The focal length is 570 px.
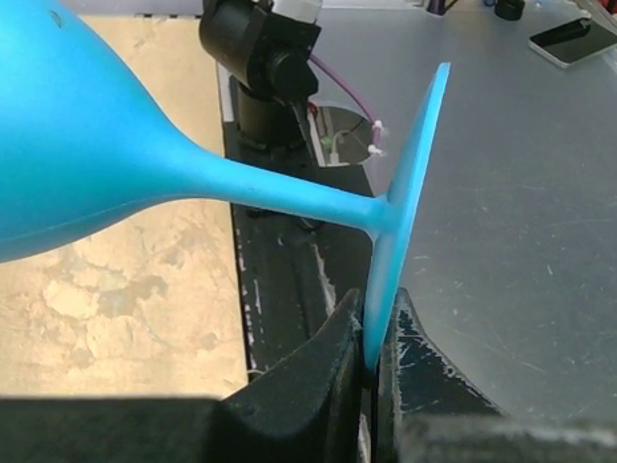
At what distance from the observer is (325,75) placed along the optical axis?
0.64 m

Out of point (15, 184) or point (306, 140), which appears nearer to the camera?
point (15, 184)

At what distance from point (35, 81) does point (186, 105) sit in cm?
49.4

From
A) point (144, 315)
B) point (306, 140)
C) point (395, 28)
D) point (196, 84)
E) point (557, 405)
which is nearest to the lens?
point (557, 405)

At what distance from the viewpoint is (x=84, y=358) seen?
415 mm

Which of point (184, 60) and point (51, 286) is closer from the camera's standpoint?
point (51, 286)

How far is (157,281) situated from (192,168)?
1.117 feet

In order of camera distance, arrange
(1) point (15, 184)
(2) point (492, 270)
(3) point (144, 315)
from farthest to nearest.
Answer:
(2) point (492, 270), (3) point (144, 315), (1) point (15, 184)

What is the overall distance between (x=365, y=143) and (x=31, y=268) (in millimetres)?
299

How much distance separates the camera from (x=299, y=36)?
0.45 meters

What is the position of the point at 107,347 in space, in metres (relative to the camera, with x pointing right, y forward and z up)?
(-0.133, 0.421, -0.078)

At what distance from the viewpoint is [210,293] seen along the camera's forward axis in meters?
0.45

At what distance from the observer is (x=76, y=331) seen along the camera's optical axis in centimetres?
42.8

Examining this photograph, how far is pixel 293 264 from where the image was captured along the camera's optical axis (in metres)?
0.47

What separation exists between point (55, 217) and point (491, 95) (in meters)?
0.60

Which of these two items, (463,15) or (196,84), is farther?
(463,15)

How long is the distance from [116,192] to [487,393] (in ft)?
1.10

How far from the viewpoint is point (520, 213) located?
0.51m

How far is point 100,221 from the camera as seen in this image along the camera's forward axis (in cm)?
13.5

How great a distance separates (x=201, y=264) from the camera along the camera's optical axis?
47.1cm

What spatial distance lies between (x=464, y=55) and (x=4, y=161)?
0.66 metres

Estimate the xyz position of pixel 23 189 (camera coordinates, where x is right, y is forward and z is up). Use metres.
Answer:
(-0.055, 0.123, 0.008)

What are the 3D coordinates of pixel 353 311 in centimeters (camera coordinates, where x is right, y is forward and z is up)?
(1.0, 12.7, -1.8)
